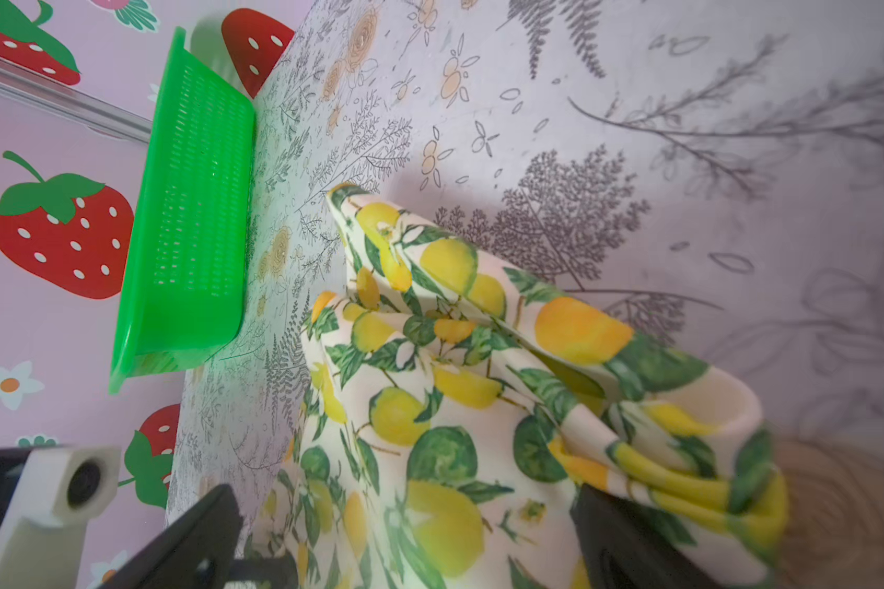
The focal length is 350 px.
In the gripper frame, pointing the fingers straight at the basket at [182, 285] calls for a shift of 216 millimetres to the left and 43 millimetres down.
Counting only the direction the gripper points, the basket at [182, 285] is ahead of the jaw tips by 241 millimetres.
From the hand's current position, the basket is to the left.
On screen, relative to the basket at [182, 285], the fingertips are lower.
